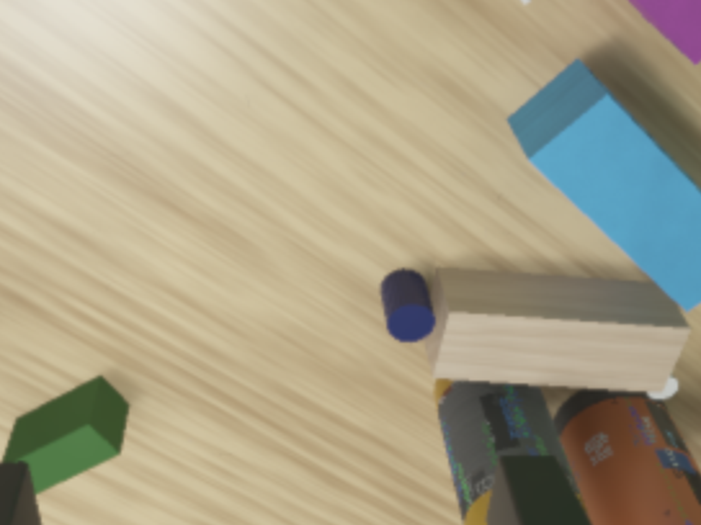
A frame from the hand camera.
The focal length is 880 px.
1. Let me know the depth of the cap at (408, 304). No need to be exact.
The depth is 44 cm.
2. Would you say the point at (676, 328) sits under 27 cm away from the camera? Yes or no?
no
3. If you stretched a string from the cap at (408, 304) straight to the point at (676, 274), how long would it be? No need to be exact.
Just about 13 cm.
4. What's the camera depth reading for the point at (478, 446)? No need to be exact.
Looks like 45 cm.
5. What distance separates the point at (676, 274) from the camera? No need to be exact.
Depth: 43 cm.
